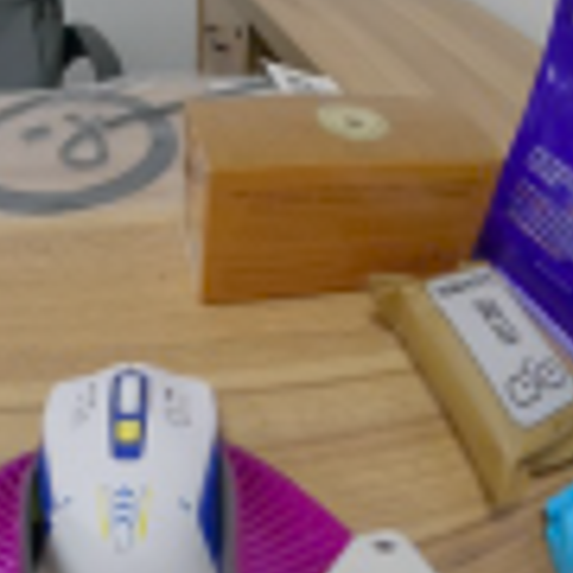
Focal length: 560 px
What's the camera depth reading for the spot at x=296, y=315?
About 271 millimetres

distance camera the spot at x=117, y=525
About 117 millimetres

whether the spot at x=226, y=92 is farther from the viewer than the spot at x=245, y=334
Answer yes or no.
Yes

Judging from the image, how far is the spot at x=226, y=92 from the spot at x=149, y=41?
About 1173 millimetres

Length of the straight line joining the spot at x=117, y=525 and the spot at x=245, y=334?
About 145 millimetres

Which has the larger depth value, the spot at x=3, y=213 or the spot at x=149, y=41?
The spot at x=149, y=41

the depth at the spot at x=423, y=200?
About 261 millimetres

